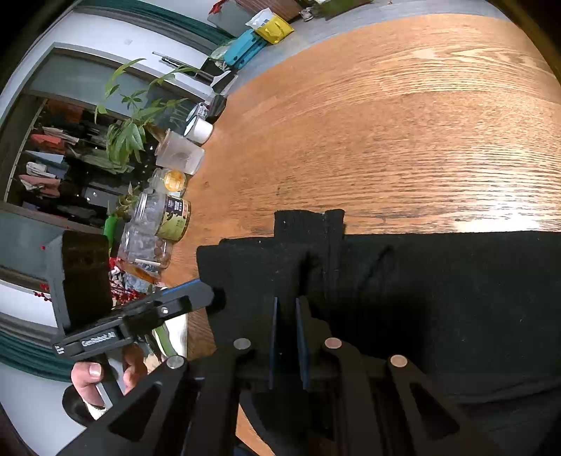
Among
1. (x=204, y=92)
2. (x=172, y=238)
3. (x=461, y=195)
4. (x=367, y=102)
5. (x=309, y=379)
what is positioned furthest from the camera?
(x=204, y=92)

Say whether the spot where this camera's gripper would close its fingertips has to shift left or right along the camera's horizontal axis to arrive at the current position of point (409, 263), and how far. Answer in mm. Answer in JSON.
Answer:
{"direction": "right", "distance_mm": 96}

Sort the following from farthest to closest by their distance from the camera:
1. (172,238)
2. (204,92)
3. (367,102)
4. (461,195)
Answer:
1. (204,92)
2. (172,238)
3. (367,102)
4. (461,195)

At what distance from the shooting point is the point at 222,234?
0.313 metres

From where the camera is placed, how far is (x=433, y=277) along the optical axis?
0.129 meters

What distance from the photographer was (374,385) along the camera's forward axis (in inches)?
2.56

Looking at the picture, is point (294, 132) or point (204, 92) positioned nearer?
point (294, 132)

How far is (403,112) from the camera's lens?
6.18 inches

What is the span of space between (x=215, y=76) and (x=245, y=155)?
2233 millimetres

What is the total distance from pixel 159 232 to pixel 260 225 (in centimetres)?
25.5

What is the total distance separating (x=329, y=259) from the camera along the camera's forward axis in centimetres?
17.5

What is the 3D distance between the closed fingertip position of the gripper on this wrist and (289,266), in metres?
0.044

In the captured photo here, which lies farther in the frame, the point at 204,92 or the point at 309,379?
the point at 204,92

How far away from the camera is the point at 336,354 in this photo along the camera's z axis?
0.074 metres

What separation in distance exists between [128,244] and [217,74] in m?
2.270

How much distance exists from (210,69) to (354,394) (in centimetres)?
259.7

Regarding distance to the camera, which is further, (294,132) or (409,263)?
(294,132)

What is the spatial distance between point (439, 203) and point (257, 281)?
159 mm

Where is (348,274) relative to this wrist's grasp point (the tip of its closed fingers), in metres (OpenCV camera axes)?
(0.054, -0.011, 0.035)

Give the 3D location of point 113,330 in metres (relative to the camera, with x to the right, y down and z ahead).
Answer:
(-0.105, 0.056, 0.100)

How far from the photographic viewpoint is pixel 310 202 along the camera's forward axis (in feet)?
0.704

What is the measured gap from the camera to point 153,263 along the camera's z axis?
0.406 meters

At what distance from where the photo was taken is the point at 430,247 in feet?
0.437

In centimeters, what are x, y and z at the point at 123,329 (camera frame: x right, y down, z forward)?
(-9.8, 5.5, 10.3)

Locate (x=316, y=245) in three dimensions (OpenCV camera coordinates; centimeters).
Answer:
(3.2, 0.2, 18.5)

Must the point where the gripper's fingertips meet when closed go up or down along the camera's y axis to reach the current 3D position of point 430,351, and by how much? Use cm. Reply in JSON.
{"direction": "down", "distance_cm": 4.8}

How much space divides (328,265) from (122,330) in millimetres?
161
